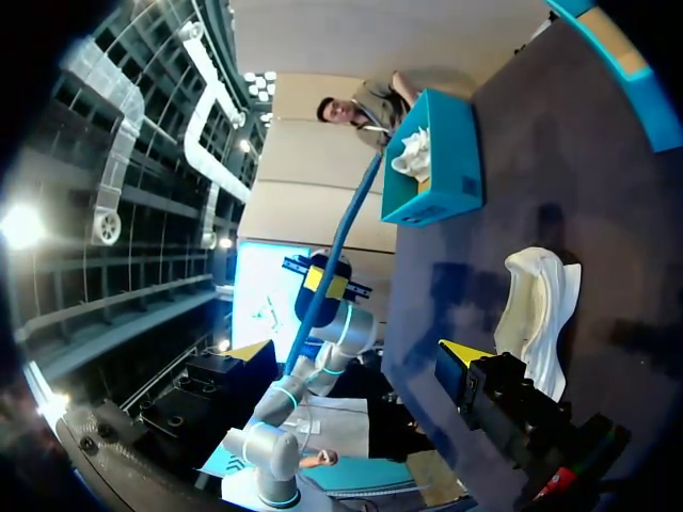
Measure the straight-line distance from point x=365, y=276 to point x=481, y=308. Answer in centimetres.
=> about 171.8 centimetres
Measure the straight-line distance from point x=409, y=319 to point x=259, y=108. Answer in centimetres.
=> about 650.7 centimetres
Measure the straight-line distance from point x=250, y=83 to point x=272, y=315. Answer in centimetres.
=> about 549.3 centimetres
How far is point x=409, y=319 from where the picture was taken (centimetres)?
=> about 78.6 centimetres
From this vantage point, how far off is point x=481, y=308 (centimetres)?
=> about 41.8 centimetres
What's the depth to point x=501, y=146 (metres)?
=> about 0.361 metres
